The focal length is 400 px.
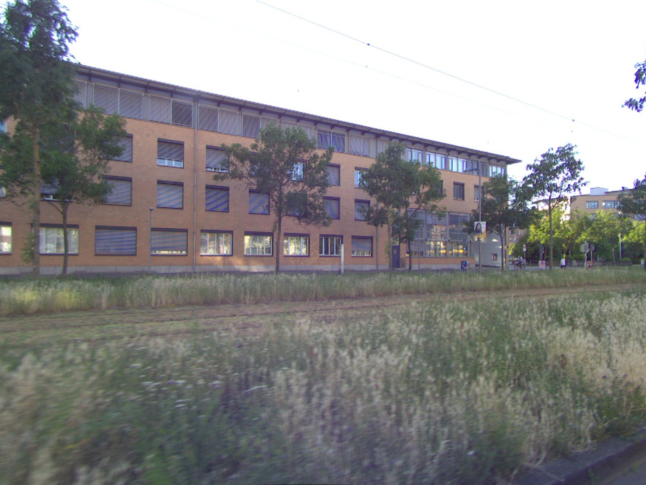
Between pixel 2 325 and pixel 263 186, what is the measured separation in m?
18.4

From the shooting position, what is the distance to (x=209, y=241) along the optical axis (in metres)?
32.7

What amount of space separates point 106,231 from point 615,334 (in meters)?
30.3

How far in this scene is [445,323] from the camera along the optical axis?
523cm

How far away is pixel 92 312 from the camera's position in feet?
29.9

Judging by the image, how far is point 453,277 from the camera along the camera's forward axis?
57.8 ft

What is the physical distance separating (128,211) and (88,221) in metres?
2.73

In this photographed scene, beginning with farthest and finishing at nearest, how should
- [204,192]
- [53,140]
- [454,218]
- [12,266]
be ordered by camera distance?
[454,218]
[204,192]
[12,266]
[53,140]

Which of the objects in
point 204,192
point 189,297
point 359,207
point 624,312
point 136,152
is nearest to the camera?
point 624,312

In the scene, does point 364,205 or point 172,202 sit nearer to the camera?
point 172,202

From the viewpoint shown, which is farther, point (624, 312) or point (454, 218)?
point (454, 218)

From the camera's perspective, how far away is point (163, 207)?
99.3 ft

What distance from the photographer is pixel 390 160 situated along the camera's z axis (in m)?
17.8

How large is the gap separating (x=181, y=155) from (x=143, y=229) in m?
6.32

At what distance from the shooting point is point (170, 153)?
30.9 m

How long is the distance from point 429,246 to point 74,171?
37.0 meters

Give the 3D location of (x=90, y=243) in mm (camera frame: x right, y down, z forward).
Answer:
(-16488, 29, 27560)

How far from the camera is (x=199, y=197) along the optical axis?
3179cm

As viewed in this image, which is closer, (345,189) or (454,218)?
(345,189)

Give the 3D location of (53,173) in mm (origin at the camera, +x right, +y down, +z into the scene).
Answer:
(-12602, -3084, 18123)

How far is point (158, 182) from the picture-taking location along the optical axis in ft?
99.6

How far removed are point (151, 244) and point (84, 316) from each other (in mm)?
22825

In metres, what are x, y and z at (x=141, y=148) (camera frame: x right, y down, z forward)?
(-13.69, -6.76, 29.54)
